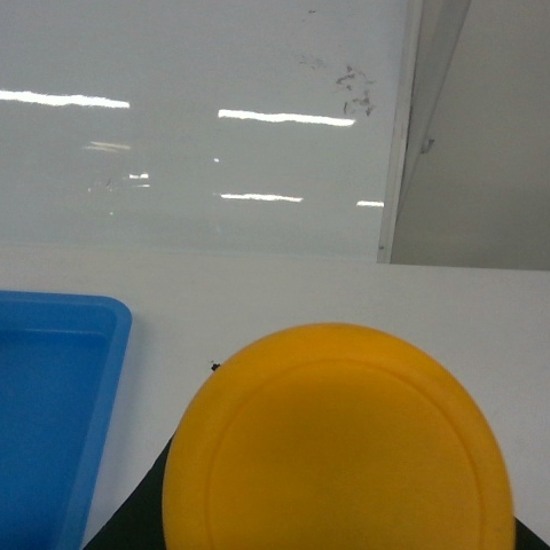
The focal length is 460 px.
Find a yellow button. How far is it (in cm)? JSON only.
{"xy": [329, 438], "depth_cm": 6.9}
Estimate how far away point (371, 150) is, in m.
0.591
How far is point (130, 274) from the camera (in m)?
0.530
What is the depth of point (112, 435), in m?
0.359
